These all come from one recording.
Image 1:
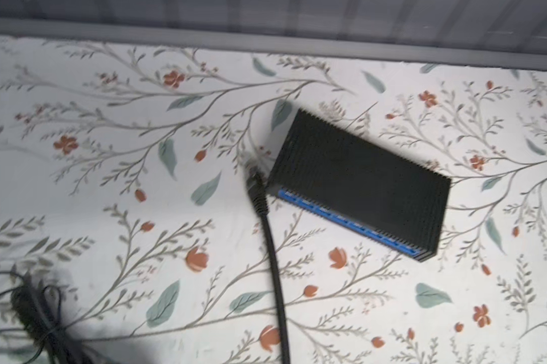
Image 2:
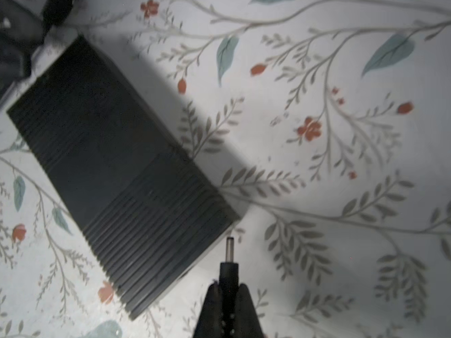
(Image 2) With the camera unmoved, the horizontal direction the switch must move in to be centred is right.
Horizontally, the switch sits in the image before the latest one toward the right.
